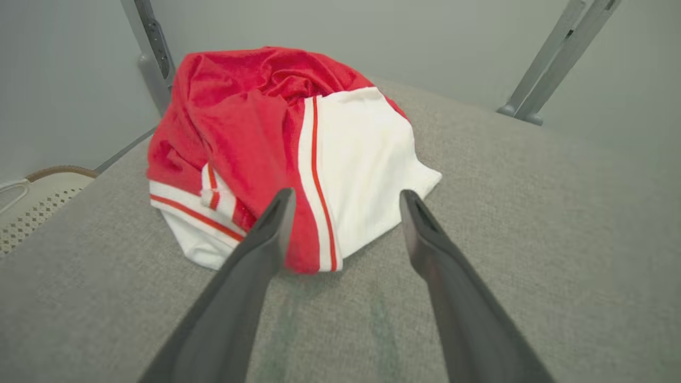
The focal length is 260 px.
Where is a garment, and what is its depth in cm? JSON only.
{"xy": [282, 149], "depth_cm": 16.3}
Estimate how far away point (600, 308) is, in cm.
15.6
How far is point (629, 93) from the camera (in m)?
0.498
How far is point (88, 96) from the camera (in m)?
0.491
